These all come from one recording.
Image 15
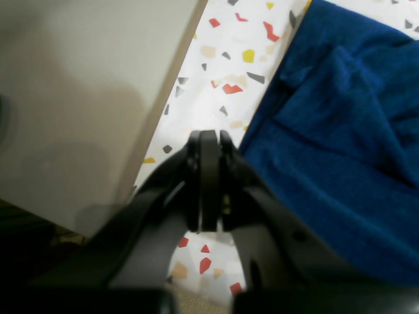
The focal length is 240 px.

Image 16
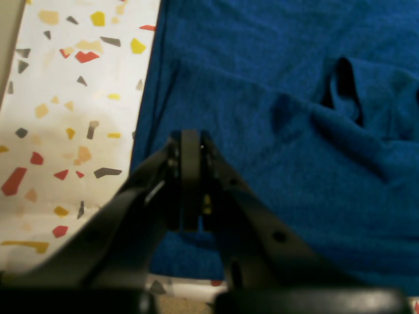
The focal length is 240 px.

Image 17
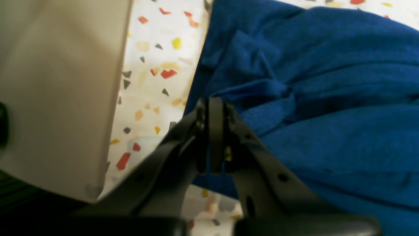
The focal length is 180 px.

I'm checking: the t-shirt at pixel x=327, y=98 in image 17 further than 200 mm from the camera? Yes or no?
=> no
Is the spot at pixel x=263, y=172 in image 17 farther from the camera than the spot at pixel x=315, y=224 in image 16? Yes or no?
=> no
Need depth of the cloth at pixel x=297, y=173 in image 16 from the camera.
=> 190 mm
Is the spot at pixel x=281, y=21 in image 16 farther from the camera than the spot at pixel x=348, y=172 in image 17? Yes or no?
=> yes
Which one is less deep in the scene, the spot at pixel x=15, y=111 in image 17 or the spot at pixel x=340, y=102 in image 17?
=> the spot at pixel x=340, y=102 in image 17
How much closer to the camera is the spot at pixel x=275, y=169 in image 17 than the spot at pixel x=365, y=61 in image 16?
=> 138 mm
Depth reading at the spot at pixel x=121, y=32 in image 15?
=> 224 mm
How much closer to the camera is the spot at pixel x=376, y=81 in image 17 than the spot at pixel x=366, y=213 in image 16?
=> 37 mm
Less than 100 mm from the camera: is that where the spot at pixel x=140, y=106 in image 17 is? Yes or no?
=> no
